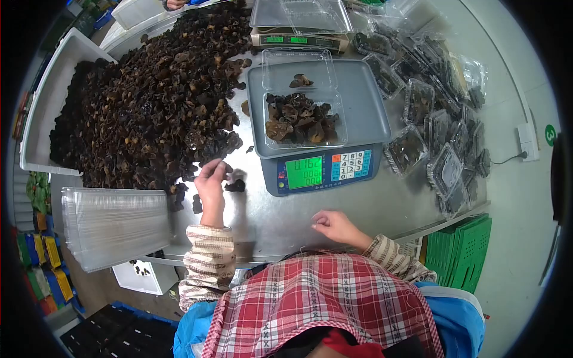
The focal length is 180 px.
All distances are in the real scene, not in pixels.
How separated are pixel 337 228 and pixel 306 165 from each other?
16.9cm

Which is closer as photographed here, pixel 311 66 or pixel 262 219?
pixel 311 66

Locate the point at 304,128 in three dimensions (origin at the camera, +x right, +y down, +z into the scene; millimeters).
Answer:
(38, -101, 358)

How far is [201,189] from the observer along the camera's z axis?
36.6 cm

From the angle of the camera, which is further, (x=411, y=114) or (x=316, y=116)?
(x=411, y=114)

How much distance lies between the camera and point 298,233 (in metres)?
0.51

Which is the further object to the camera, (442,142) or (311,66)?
(442,142)

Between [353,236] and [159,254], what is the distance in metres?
0.61

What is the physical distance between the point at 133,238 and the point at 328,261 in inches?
17.26

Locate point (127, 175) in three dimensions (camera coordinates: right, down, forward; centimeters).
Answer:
(-49.1, -1.2, 41.2)

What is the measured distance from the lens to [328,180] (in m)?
0.47

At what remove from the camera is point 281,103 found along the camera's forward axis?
359 mm

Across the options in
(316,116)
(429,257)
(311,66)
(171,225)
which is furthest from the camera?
(429,257)

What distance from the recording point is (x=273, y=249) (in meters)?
0.50

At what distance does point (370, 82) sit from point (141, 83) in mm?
718

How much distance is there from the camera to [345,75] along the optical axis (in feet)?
1.33

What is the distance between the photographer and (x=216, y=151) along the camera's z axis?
1.580ft

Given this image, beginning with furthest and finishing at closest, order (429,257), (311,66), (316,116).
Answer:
(429,257) → (311,66) → (316,116)

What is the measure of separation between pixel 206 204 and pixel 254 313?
0.25 meters

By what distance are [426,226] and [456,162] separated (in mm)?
268

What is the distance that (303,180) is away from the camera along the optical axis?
46.8 centimetres

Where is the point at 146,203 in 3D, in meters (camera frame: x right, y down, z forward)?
(-0.358, 0.062, 0.368)

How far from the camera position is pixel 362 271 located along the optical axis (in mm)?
228
